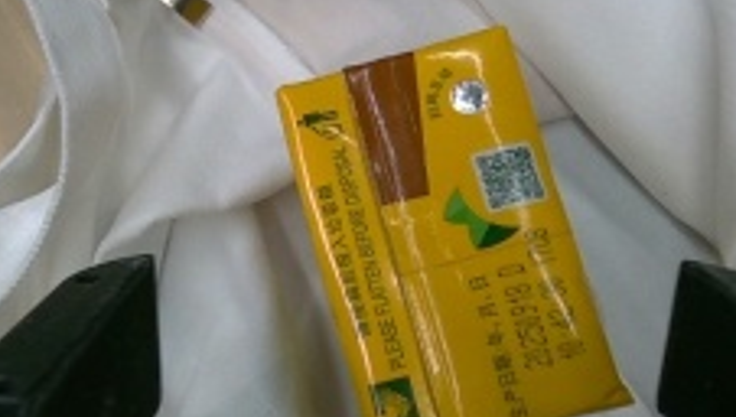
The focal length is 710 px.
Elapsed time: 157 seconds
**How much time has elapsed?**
The elapsed time is 157 seconds.

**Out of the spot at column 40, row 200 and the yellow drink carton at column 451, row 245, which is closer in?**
yellow drink carton at column 451, row 245

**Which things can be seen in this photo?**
A carton with printed text, some crumpled white fabric, a bit of metal at the top, and two dark gripper fingers.

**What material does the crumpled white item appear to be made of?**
It appears to be made of woven fabric.

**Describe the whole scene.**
A yellow carton with a brown patch, printed text and a square code lies tilted on crumpled white fabric. Two dark gripper fingers show at the lower left and lower right edges. A small piece of shiny metal is visible near the top left.

